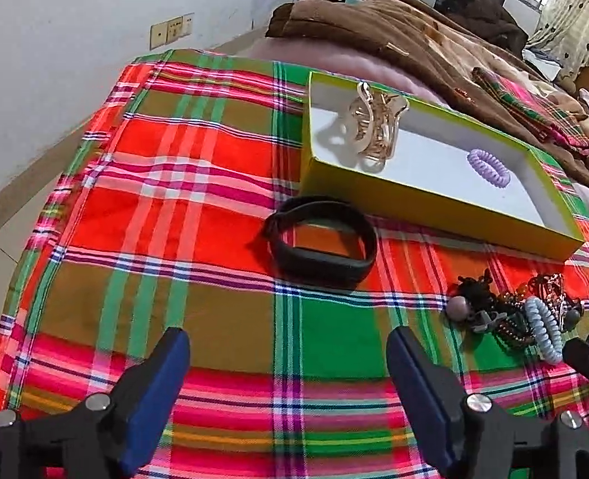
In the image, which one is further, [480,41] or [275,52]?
[480,41]

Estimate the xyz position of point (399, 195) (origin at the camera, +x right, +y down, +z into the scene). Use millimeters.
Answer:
(69, -29, 219)

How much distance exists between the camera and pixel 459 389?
0.078 m

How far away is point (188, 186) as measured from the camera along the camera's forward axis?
20.6 cm

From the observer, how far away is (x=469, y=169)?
1.039 ft

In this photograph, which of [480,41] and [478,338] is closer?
[478,338]

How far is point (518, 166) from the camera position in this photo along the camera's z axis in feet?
1.153

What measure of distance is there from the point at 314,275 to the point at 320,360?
0.156 feet

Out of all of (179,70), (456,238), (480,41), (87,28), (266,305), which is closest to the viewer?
(266,305)

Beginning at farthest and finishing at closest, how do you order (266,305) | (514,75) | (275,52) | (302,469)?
(514,75) > (275,52) > (266,305) > (302,469)

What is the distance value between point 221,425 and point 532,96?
1.196m

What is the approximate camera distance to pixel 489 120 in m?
0.530

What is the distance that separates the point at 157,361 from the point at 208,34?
1.512 metres

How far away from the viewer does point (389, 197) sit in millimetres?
220

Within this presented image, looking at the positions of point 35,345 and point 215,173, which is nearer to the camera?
point 35,345

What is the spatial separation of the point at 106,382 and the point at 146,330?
3.2 cm

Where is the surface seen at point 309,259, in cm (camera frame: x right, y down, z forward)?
(0.8, 1.0, 18.0)

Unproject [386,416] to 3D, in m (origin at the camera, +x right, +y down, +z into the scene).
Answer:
(0.045, 0.086, 0.149)

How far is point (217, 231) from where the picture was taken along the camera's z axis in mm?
191

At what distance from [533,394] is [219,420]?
0.192 metres

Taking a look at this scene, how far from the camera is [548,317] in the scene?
8.21 inches

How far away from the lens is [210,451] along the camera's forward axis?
12.1 cm

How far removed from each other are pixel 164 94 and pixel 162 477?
28.4 centimetres
